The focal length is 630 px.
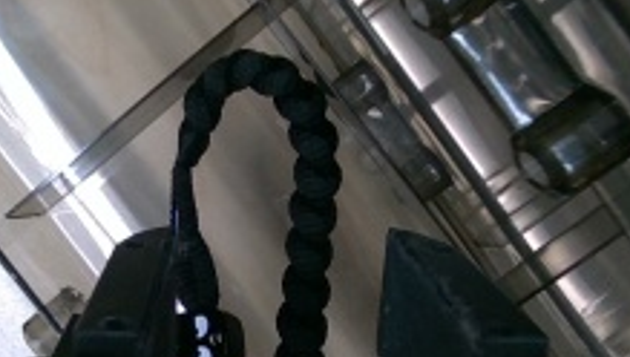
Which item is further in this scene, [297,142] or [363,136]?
[363,136]

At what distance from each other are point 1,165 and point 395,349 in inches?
4.81

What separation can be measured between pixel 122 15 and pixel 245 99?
40 mm

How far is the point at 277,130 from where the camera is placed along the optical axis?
16.9 centimetres

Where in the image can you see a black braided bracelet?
(286,263)

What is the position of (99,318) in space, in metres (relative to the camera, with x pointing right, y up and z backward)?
(-0.025, -0.016, -0.068)

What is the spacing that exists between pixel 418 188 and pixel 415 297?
7.9cm

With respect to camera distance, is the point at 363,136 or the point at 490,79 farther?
the point at 363,136

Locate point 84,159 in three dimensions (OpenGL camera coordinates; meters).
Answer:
(-0.062, 0.005, -0.164)

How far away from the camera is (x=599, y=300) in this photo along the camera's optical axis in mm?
170

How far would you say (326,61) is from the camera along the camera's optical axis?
0.539ft

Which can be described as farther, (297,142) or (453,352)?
(297,142)

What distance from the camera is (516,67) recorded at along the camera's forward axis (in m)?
0.08

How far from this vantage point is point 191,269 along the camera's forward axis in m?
0.10

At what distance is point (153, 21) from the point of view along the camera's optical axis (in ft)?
0.55

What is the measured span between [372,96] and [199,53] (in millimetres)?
47

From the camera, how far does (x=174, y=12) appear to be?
16.8 centimetres

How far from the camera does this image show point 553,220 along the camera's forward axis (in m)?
0.17
